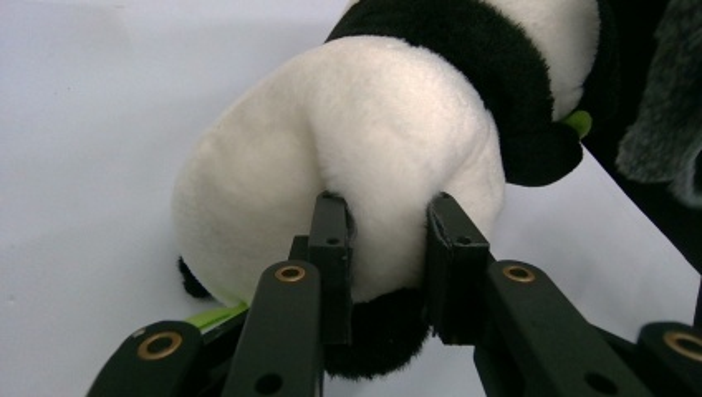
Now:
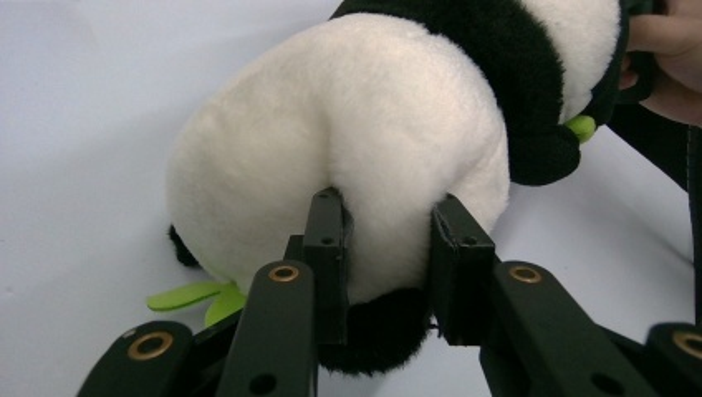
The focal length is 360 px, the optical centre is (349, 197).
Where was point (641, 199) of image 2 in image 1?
[645, 267]
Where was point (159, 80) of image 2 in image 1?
[186, 95]
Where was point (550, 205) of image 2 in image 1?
[552, 264]
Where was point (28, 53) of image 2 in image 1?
[66, 56]
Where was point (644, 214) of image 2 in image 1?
[646, 283]
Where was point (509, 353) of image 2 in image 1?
on the gripper
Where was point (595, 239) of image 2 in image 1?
[593, 304]
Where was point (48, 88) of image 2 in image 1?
[79, 93]
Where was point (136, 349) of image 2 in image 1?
on the gripper
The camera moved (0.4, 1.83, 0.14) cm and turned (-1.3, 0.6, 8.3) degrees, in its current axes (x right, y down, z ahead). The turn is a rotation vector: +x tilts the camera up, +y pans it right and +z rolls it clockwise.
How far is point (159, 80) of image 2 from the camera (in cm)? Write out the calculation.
In image 1: (186, 95)
Lens distortion: small
With the camera's turn undone = (186, 95) rotated by (1.3, -0.6, -8.3) degrees = (167, 111)
Shift in y = 111 - 80 = 31 px
Pixels from centre = 111 - 197 = -86 px
Depth = (focal length × move down - pixels from centre × move ahead) / shift = (360 × 1.83 - (-86) × 0.14) / 31 = (658.8 - (-12.04)) / 31 = 670.84 / 31 = 21.6 cm
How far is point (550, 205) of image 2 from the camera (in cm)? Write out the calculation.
In image 1: (552, 264)
Lens distortion: small
With the camera's turn undone = (552, 264) rotated by (1.3, -0.6, -8.3) degrees = (553, 226)
Shift in y = 226 - 205 = 21 px
Pixels from centre = 226 - 197 = 29 px
Depth = (focal length × move down - pixels from centre × move ahead) / shift = (360 × 1.83 - 29 × 0.14) / 21 = (658.8 - 4.06) / 21 = 654.74 / 21 = 31.2 cm
